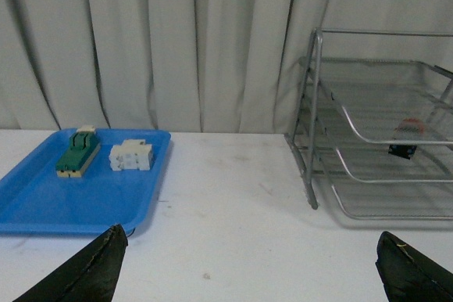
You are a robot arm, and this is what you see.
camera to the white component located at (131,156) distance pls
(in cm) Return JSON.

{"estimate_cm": 60.3}

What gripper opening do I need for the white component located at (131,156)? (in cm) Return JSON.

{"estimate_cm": 8.2}

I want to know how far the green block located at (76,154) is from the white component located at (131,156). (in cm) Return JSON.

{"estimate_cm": 10.9}

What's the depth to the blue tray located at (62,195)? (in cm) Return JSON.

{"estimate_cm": 54.3}

